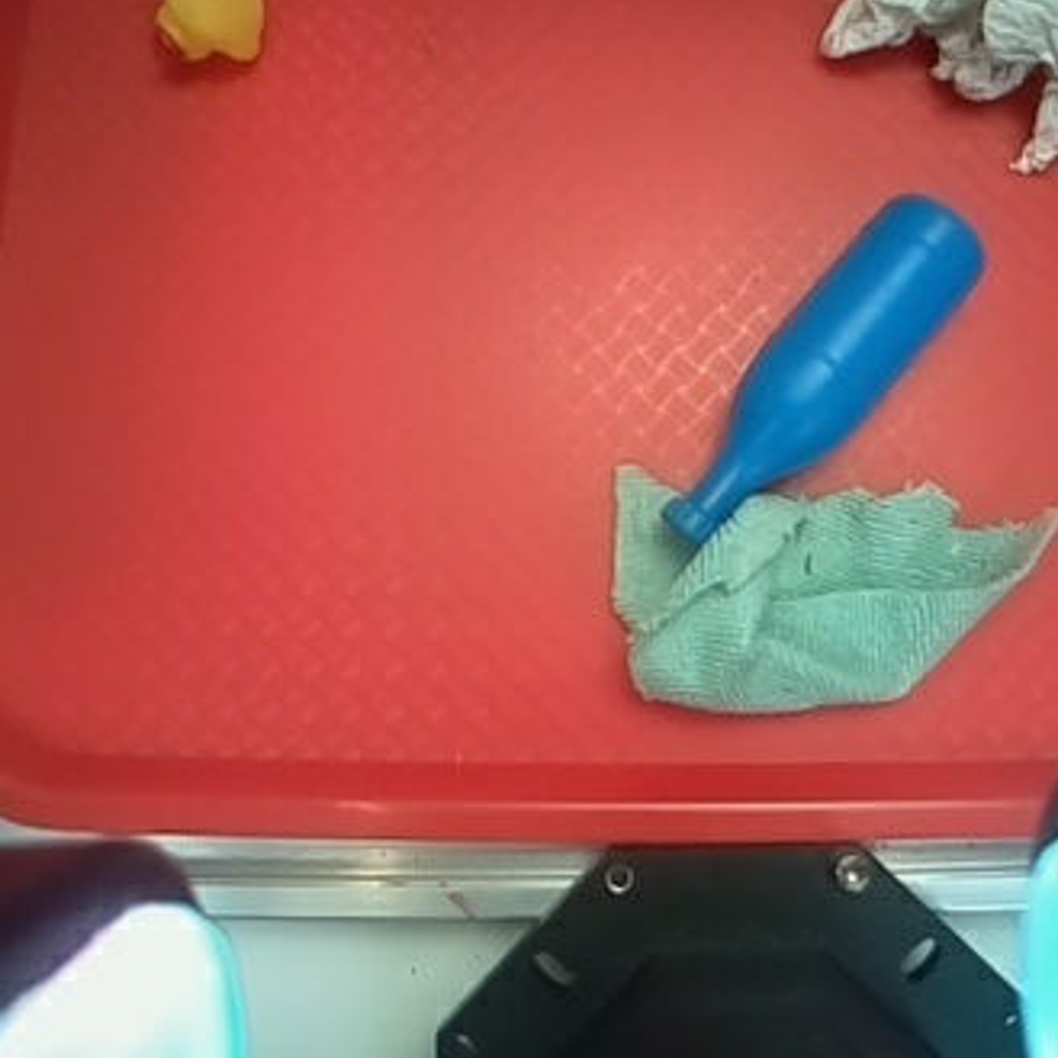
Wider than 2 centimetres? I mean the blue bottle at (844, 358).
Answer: Yes
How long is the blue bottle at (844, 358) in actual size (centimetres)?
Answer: 12.2 centimetres
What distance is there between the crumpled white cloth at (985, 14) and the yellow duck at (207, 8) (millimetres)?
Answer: 232 millimetres
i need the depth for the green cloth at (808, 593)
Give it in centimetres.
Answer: 29.8 centimetres
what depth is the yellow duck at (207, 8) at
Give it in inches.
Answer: 12.3 inches
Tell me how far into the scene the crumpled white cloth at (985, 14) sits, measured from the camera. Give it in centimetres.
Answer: 30.7 centimetres
